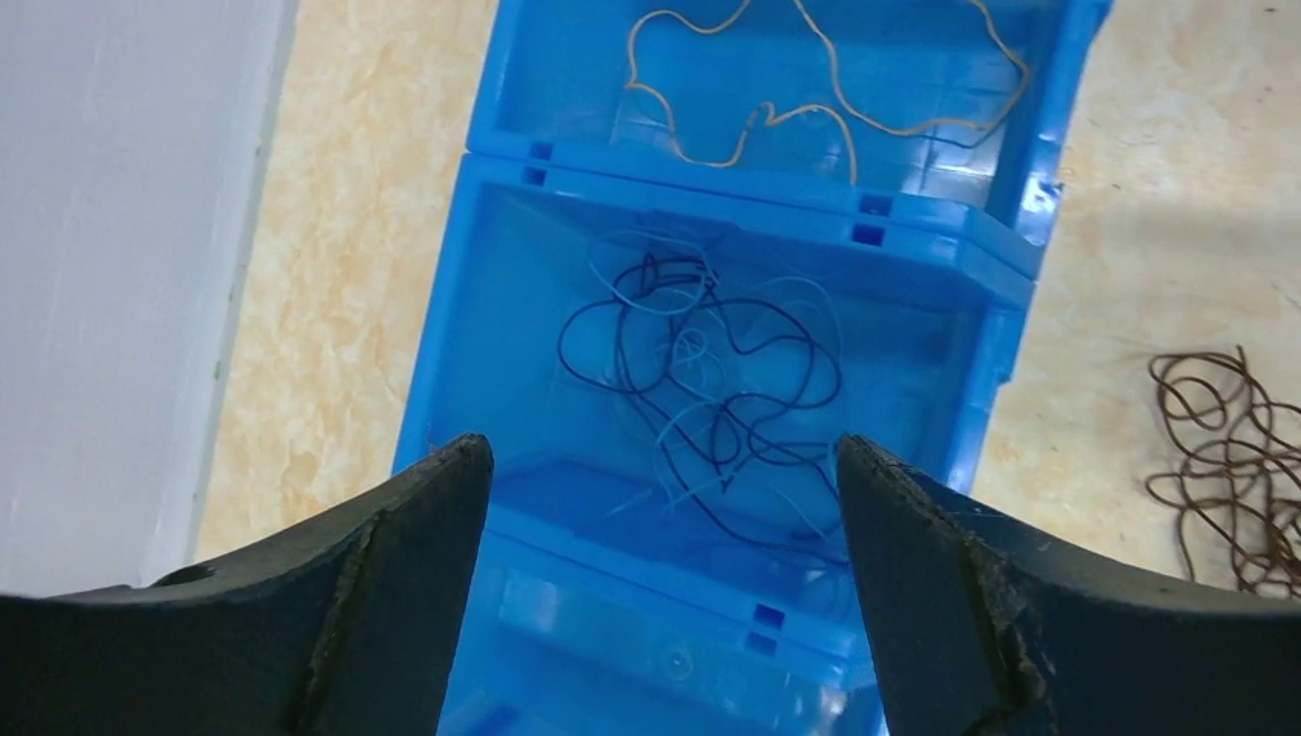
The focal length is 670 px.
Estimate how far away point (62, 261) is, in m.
0.391
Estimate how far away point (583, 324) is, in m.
0.364
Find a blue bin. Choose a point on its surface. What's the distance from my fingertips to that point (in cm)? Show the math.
Where the fingertips would meet: at (661, 454), depth ≈ 14.9 cm
Blue bin: at (534, 226), depth ≈ 31.4 cm
Forward = object depth − fingertip depth = 31.4 − 14.9 = 16.5 cm
Right of the fingertips ≈ -6.0 cm
Down from the fingertips ≈ -8.7 cm
Straight-line distance = √(forward² + right² + down²) = √(16.5² + (-6.0)² + (-8.7)²) = 19.6 cm
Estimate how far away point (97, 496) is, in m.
0.439
